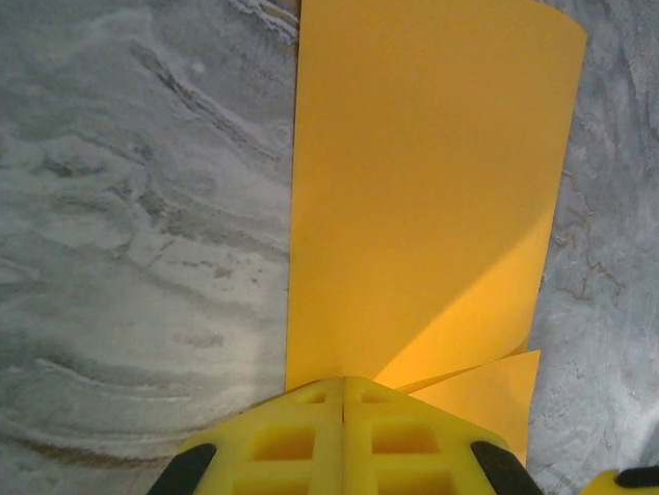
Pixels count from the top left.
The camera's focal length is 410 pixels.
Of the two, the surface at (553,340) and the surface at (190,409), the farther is the surface at (553,340).
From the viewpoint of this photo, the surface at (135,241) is 60 mm away.
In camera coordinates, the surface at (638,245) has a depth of 217 mm.
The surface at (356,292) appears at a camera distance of 90 mm.
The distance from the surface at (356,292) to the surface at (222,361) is 32 mm.
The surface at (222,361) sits 74 mm from the camera.
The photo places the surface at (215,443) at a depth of 64 mm.
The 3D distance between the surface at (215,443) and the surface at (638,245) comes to 243 mm.
